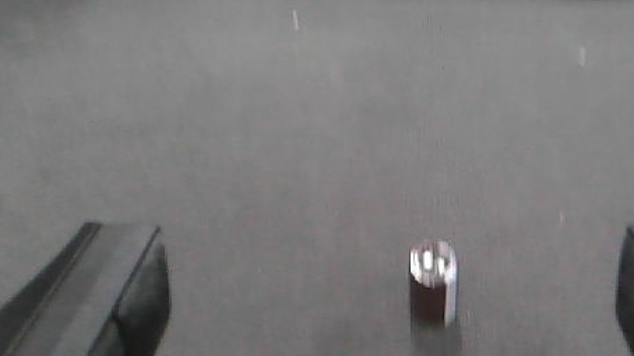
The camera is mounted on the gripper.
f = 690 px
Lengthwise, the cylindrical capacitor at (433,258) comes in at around 5.0 centimetres.
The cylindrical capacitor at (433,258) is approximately 2.8 centimetres in width.
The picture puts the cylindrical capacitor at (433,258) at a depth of 43.0 centimetres.
